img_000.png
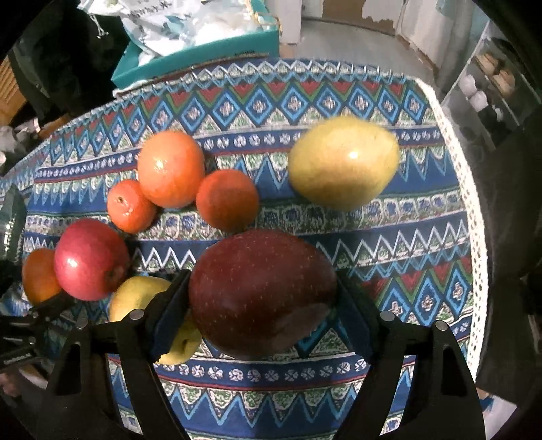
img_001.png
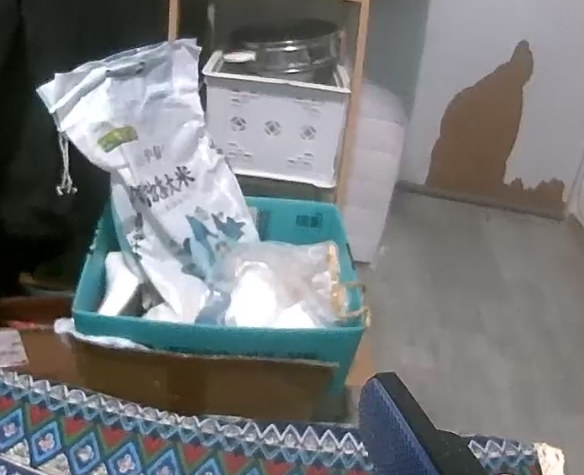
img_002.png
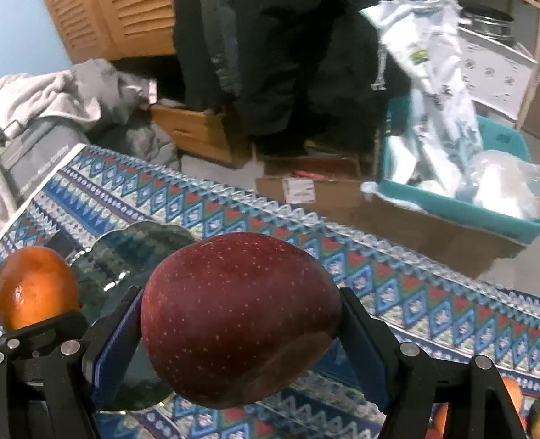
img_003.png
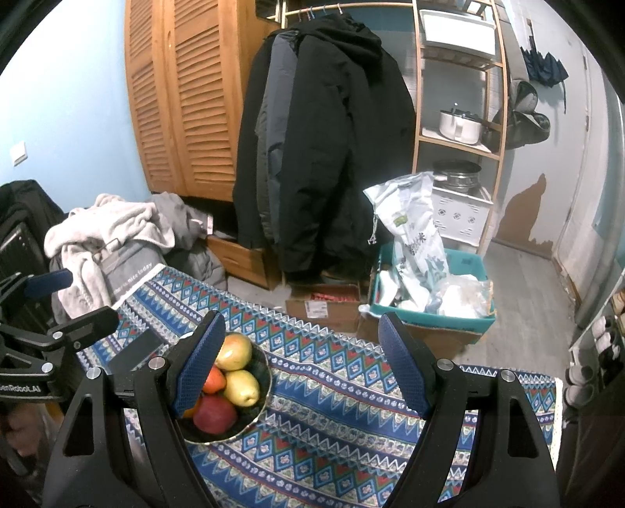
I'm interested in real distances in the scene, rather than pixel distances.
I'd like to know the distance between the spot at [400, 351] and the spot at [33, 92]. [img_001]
About 89.3cm.

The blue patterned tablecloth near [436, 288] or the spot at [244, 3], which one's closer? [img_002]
Looks like the blue patterned tablecloth near [436, 288].

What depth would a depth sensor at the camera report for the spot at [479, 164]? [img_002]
Roughly 40.0cm.

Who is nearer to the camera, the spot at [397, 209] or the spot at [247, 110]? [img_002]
The closer one is the spot at [397, 209].

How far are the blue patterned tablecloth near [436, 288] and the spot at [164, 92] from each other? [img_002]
Approximately 103.0cm.

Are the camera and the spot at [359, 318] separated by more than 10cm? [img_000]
nope

